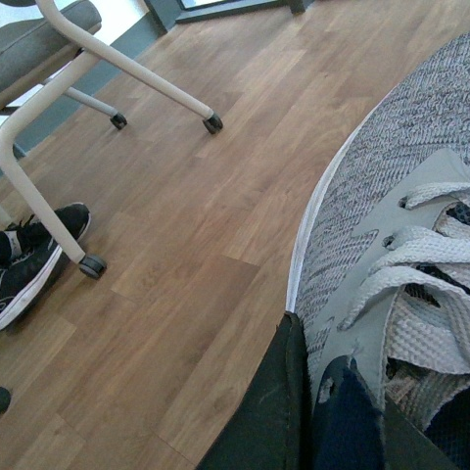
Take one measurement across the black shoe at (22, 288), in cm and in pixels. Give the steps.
Real size ≈ 11.2 cm
Edge pixels: (6, 266), (33, 303)
Apparent size = √((33 - 6)² + (303 - 266)²) = 46 px
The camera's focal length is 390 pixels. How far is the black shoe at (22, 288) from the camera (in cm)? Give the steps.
Distance = focal length × real size / apparent size = 390 × 11.2 / 46 = 95.0 cm
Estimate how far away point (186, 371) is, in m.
0.685
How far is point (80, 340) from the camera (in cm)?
85.3
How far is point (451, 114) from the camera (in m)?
0.121
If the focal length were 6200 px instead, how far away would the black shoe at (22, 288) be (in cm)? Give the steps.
Distance = focal length × real size / apparent size = 6200 × 11.2 / 46 = 1509.6 cm
